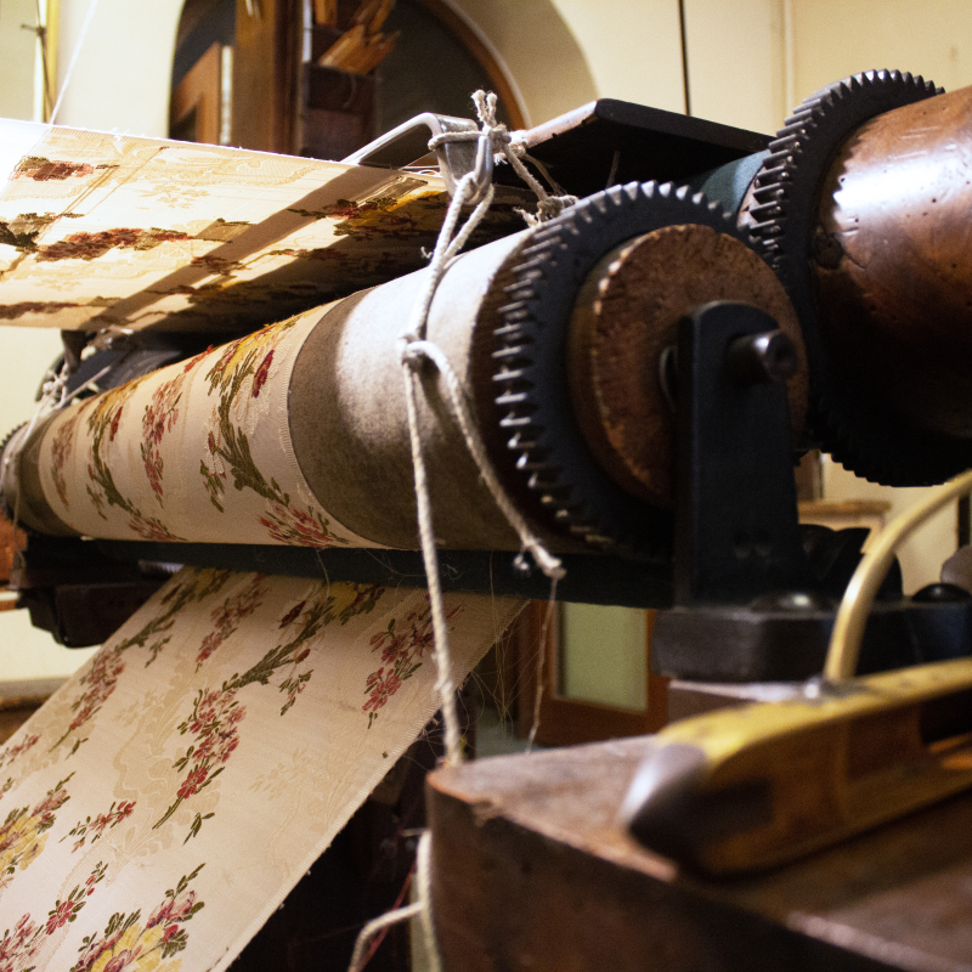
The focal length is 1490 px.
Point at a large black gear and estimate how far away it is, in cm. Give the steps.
Location: (544, 365)
Edge pixels: (559, 529), (599, 193)
Apparent size = √((599 - 559)² + (529 - 193)²) = 338 px
Physical size ≈ 17.1 cm
Distance = focal length · physical size / apparent size = 1490 · 17.1 / 338 = 75.4 cm
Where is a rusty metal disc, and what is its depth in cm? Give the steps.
Location: (645, 331)
Edge pixels: (602, 464), (713, 229)
Apparent size = √((713 - 602)² + (464 - 229)²) = 260 px
Physical size ≈ 13.1 cm
Distance = focal length · physical size / apparent size = 1490 · 13.1 / 260 = 75.1 cm
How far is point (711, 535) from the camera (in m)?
0.735
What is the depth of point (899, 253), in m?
0.821
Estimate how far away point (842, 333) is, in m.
0.865
